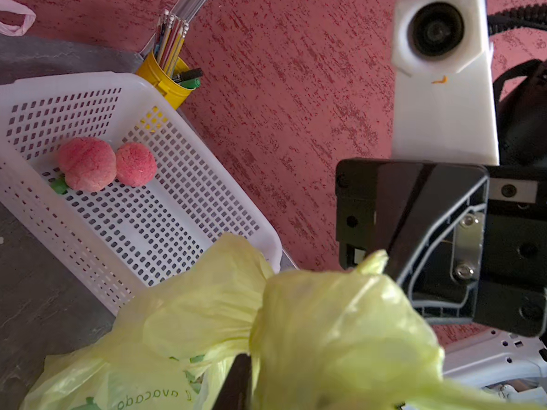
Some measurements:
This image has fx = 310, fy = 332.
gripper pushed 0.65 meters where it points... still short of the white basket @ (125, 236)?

no

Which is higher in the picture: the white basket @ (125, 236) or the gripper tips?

the white basket @ (125, 236)

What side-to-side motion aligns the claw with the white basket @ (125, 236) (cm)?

left by 21

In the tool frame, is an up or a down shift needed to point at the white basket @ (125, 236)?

down

